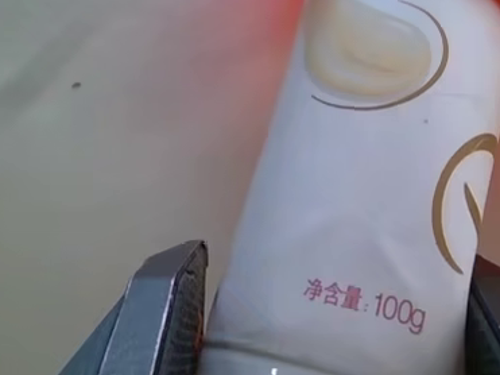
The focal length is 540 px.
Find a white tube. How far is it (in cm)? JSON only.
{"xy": [376, 262], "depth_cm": 7.4}
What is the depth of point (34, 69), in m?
0.182
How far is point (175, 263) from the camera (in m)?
0.084
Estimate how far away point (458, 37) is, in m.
0.088
